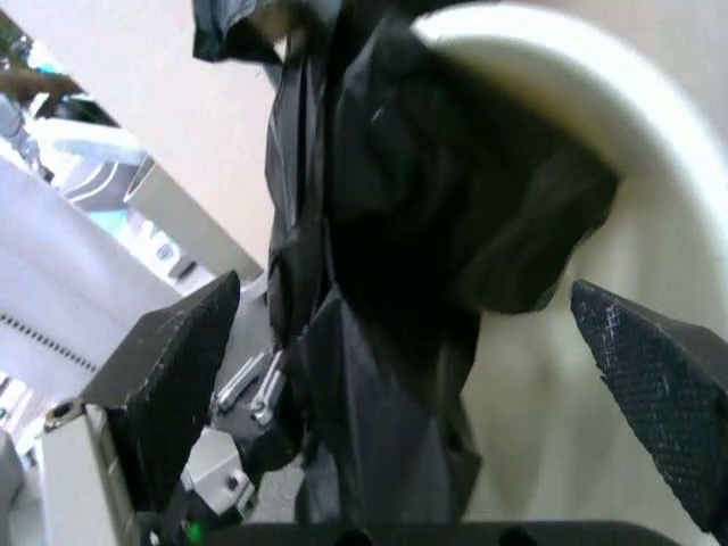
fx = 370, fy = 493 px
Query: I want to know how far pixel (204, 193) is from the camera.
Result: Close to 708 mm.
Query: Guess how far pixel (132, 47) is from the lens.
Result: Around 533 mm.
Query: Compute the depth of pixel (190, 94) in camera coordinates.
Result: Estimated at 569 mm.
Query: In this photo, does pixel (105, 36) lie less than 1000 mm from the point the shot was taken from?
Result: yes
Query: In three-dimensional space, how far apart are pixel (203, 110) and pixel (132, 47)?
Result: It's about 110 mm.
